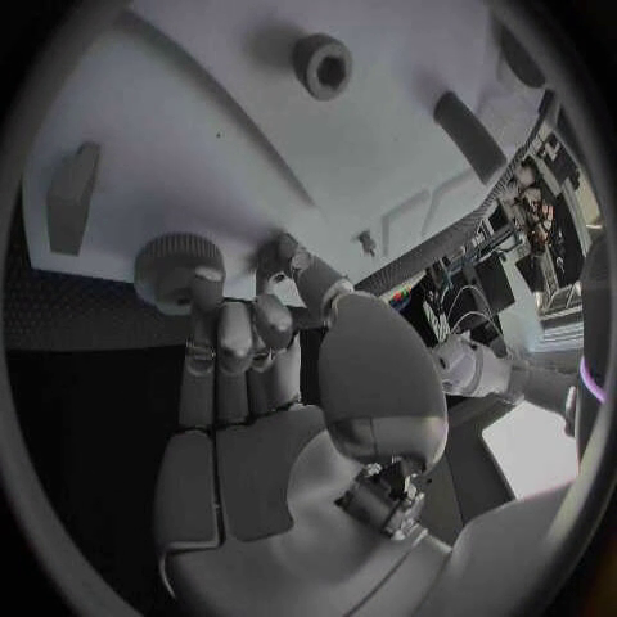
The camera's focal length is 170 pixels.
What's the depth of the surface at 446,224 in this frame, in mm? 222 mm.
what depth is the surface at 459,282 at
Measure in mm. 982 mm.
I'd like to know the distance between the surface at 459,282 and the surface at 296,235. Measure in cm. 145.5 cm.
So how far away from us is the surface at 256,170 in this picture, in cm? 6.8 cm.
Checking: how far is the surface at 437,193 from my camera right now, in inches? 5.1 in.
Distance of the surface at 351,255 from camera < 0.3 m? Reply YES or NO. YES.
